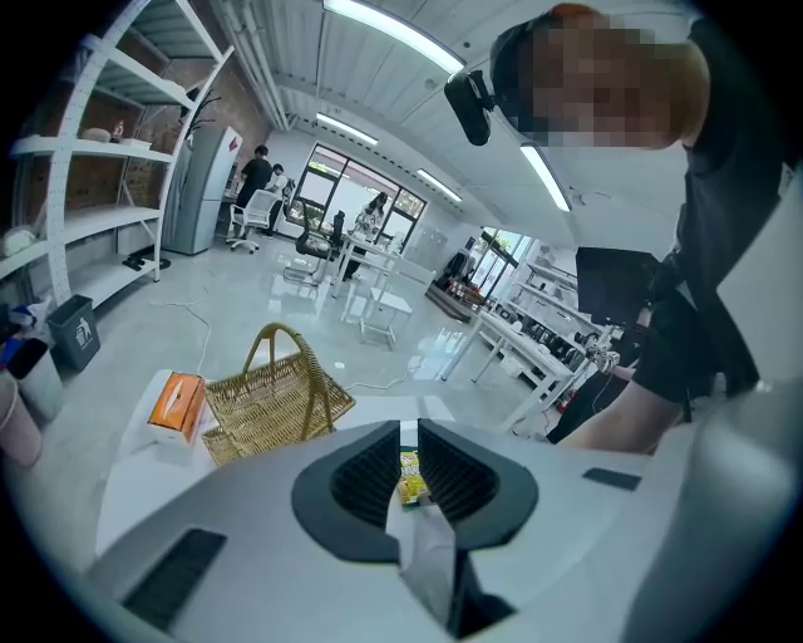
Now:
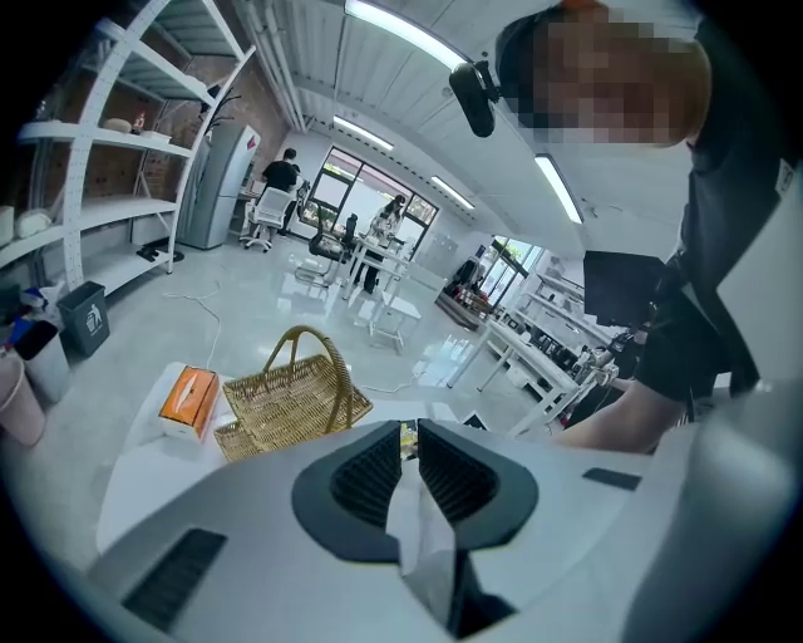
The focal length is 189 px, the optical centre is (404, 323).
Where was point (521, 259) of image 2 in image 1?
[511, 249]
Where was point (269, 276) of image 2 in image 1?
[257, 278]
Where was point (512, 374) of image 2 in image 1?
[506, 364]
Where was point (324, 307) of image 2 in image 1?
[314, 306]
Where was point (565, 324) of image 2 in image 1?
[556, 312]
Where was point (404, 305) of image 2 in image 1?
[394, 300]
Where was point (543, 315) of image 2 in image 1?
[535, 304]
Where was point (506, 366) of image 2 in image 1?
[499, 356]
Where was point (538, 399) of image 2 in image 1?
[533, 388]
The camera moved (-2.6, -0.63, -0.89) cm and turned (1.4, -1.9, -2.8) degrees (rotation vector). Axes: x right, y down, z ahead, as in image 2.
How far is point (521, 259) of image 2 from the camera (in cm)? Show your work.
In image 1: (511, 249)
Lens distortion: too large to triangulate
Depth by eye ≈ 438.6 cm
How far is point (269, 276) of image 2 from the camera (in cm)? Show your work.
In image 1: (257, 278)
Lens distortion: too large to triangulate
Depth by eye ≈ 188.8 cm
